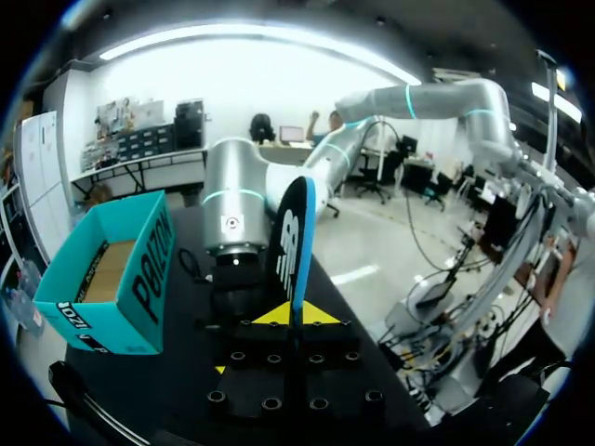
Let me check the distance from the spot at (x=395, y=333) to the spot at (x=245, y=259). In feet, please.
Approx. 3.4 feet

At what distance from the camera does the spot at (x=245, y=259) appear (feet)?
Approx. 0.8 feet

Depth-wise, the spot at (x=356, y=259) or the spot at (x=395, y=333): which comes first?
The spot at (x=395, y=333)

